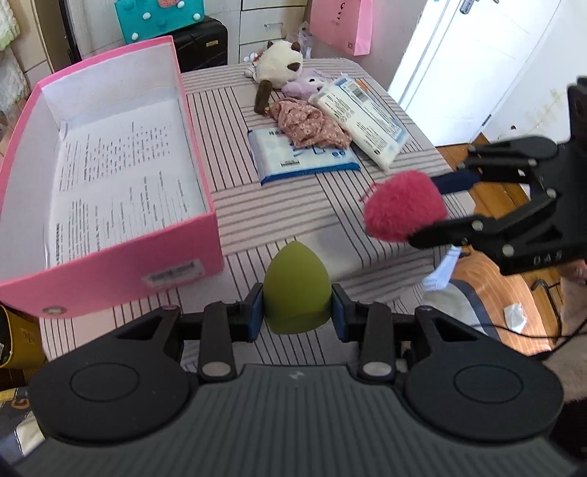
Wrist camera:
Query: is the pink box at <109, 214> left or right of the plush toy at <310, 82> in this picture? Format: JSON
Result: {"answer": "left"}
Query: Down or up: in the picture, where is the black suitcase at <200, 43> compared with the olive-green egg-shaped sponge? Format: JSON
Result: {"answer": "up"}
Query: The pink box at <109, 214> needs to end up where the olive-green egg-shaped sponge at <296, 285> is; how far left/right, up/down and forward/back should it go by the camera's axes? Give it in inches. Positive means right and down and forward. Format: JSON
Result: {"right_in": 8.0, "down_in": 1.7, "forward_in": -4.3}
Query: So in this shot, is the plush toy right or left of the black suitcase at <200, 43>? Format: JSON
Result: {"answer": "right"}
